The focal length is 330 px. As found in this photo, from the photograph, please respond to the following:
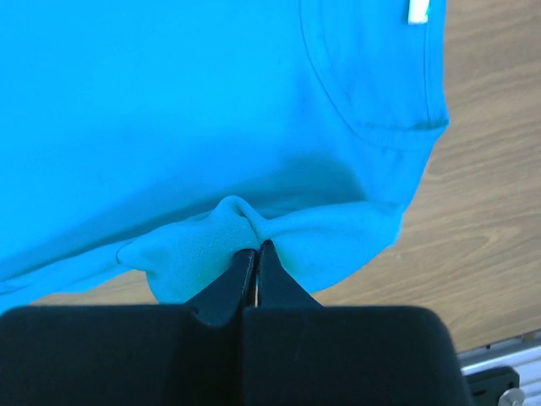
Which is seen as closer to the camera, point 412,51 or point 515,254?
point 412,51

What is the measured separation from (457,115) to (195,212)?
0.672 feet

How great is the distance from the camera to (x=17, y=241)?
8.78 inches

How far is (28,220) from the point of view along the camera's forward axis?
0.723 ft

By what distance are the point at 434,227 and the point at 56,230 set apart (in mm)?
285

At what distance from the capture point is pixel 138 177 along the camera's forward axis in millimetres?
220

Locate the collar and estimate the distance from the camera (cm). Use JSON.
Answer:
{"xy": [380, 127], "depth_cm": 23.0}

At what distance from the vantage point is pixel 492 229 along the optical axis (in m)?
0.281

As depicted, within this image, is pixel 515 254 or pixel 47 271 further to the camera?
pixel 515 254

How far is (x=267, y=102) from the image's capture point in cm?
21.7

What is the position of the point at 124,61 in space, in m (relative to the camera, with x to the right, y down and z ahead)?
(-0.091, -0.088, 0.201)

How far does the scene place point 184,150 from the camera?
0.719 ft

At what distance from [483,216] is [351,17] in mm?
192

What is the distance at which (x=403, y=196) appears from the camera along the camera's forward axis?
25.5 cm

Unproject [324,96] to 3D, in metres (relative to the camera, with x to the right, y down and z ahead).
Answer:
(0.034, -0.073, 0.221)

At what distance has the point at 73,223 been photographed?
224 mm

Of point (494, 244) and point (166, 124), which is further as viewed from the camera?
point (494, 244)

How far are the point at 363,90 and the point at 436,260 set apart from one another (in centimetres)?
15.9
